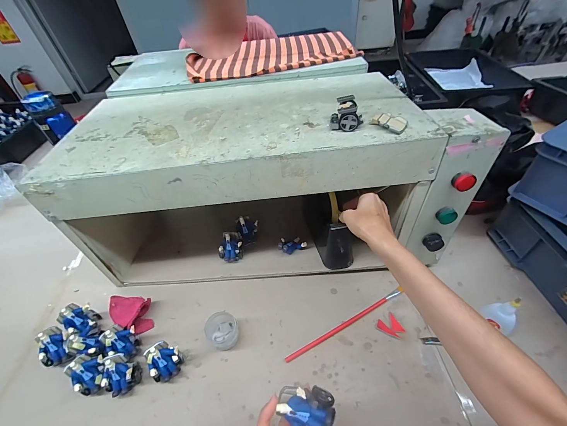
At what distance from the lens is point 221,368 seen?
0.44m

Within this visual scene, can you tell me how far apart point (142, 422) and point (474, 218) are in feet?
2.45

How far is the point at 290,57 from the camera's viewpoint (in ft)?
2.21

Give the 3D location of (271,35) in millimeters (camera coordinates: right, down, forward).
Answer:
(-50, -729, 1085)

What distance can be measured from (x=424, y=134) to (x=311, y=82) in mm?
284

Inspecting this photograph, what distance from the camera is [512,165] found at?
0.56 metres

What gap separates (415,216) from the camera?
43.2 cm

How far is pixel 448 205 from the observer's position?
0.41m

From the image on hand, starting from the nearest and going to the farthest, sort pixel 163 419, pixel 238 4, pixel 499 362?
pixel 499 362 < pixel 163 419 < pixel 238 4

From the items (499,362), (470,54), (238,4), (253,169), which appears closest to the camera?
(499,362)

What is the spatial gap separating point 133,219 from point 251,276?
28.0 centimetres

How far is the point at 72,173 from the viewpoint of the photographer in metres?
0.37

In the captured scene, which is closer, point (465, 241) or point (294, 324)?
point (294, 324)

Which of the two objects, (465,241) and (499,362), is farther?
(465,241)

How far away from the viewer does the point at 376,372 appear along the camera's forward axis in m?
0.42

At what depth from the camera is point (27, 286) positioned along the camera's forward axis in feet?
2.00

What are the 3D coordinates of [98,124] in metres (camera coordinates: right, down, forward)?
(-0.334, -0.159, 0.477)

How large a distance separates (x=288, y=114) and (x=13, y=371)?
2.169 ft

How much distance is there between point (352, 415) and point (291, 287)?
0.749ft

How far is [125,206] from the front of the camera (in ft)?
1.30

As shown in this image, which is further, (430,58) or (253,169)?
(430,58)

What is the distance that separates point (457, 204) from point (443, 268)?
188 millimetres

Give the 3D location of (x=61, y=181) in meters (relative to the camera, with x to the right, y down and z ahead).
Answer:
(-0.307, -0.044, 0.365)
